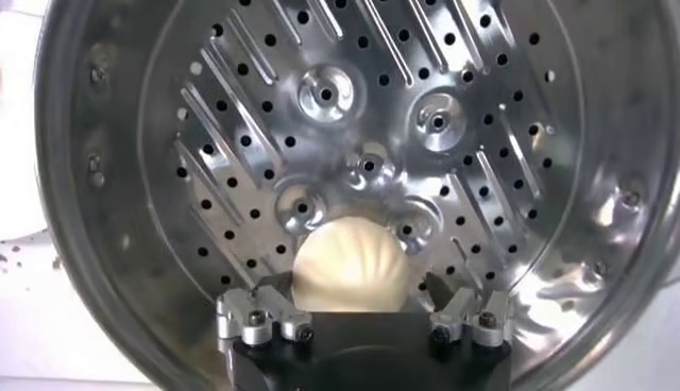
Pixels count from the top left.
* **sensor-to-bun at pixel (350,268) distance:** 23 cm
* **camera range to the spot at pixel (546,218):** 24 cm
* **spatial distance the tray at pixel (351,128) to the bun at pixel (350,268):** 9 cm
* **Distance (the spot at pixel (423,82), the spot at pixel (546,218)):** 13 cm
* **distance from camera to the tray at pixel (351,128):** 22 cm
* **camera-nearest of the spot at pixel (612,82) and the spot at pixel (55,46):** The spot at pixel (55,46)
* **farther from camera (the spot at pixel (309,207) vs the spot at pixel (58,295)):** The spot at pixel (58,295)
